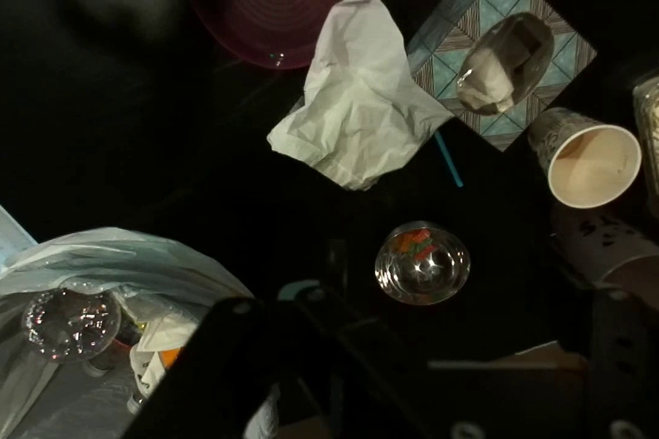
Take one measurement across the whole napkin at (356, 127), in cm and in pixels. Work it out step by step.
Actual size: about 18.0 cm
Edges: (330, 178), (403, 41)
Apparent size = sqrt((403 - 330)^2 + (178 - 41)^2) = 155 px
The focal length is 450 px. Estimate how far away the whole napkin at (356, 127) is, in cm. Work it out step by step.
Distance = focal length * actual size / apparent size = 450 * 18.0 / 155 = 52.3 cm
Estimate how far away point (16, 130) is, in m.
0.555
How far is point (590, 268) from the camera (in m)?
0.501
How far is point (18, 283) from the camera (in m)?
0.329
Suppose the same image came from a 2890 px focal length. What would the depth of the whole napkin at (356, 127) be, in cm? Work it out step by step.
Distance = focal length * actual size / apparent size = 2890 * 18.0 / 155 = 335.6 cm
